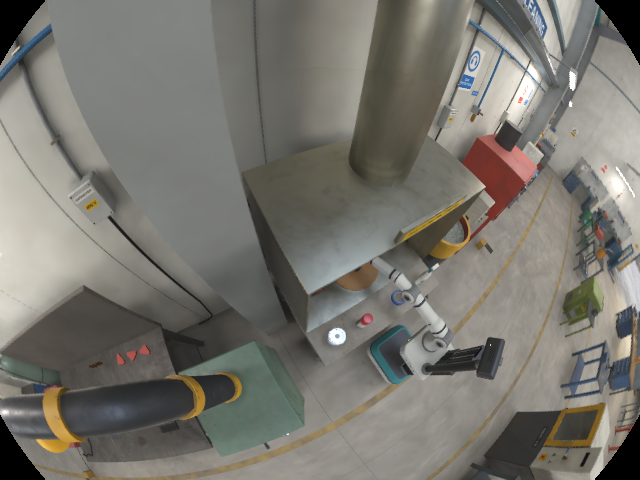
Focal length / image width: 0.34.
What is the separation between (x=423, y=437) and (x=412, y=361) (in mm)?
1412

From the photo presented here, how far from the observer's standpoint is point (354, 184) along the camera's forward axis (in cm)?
82.9

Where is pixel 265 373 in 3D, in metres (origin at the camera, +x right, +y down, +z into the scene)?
(-0.288, 0.706, 0.991)

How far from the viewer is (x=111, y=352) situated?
100.2 cm

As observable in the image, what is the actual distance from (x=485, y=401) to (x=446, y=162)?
9.314 feet

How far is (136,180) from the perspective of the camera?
1.002 feet

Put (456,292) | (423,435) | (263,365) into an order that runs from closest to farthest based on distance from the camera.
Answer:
(263,365) < (423,435) < (456,292)

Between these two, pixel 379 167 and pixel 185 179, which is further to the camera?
pixel 379 167

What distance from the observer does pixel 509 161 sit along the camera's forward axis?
159.4 centimetres

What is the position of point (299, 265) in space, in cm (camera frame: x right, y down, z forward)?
(-6.0, 7.4, 63.4)

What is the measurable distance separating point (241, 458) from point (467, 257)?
12.365ft

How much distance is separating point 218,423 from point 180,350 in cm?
118.3

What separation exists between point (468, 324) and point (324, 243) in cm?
261.3

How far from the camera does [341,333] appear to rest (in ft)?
4.08

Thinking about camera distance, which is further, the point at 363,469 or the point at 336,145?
the point at 363,469

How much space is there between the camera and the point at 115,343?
1.01 meters

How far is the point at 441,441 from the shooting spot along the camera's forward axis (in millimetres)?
1423

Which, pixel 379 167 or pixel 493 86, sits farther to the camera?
pixel 493 86

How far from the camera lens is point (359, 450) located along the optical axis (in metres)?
1.44

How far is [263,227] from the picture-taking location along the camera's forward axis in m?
0.86

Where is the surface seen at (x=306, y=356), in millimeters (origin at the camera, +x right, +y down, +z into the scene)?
(-134, 1153, 1965)

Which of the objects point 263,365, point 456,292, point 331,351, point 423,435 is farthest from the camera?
point 456,292

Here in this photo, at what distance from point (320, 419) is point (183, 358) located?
144.4 cm
